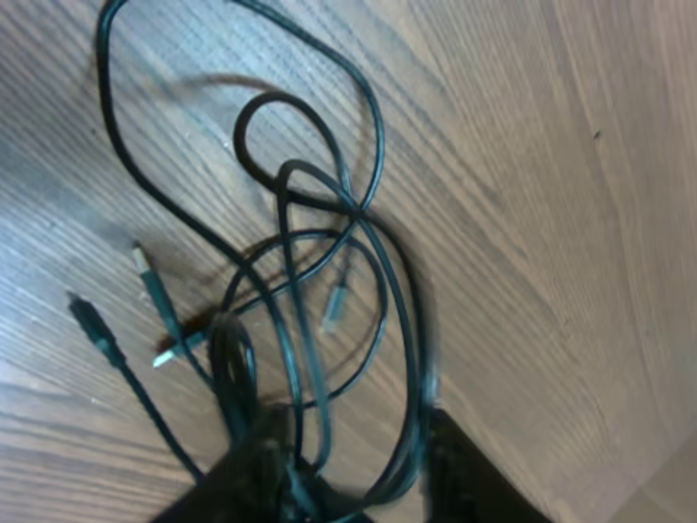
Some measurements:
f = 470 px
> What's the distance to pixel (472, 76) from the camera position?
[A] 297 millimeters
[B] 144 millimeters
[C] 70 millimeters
A
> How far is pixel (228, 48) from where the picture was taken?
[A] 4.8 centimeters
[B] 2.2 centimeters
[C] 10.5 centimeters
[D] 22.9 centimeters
D
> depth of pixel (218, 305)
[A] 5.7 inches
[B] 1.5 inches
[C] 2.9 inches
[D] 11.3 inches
D
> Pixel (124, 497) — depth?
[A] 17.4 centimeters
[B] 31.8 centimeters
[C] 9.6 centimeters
B
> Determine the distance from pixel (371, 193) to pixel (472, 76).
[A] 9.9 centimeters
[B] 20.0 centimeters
A
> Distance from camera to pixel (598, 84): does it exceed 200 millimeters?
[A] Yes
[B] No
A
